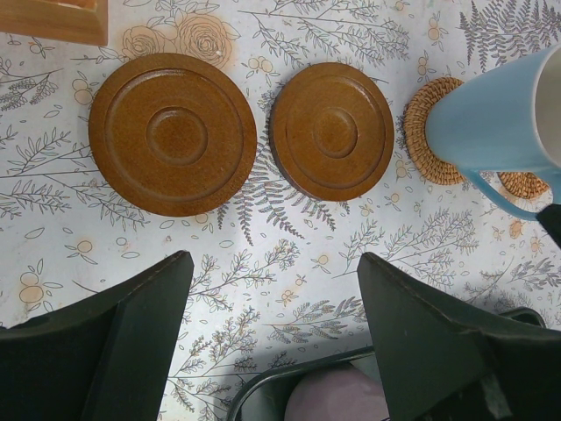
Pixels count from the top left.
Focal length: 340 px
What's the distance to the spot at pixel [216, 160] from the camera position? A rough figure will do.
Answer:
The spot at pixel [216, 160] sits about 24 cm away.
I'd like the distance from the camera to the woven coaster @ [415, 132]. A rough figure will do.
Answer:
Estimated at 30 cm.
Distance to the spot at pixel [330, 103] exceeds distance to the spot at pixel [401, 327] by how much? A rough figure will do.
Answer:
Close to 17 cm.
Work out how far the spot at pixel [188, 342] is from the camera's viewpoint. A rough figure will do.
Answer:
It's about 25 cm away.
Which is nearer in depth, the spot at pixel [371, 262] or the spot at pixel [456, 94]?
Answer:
It's the spot at pixel [371, 262].
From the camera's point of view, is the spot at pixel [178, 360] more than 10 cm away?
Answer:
yes
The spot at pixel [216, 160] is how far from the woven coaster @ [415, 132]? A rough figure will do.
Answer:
About 18 cm apart.
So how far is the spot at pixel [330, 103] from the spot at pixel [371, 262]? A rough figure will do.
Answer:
About 17 cm apart.
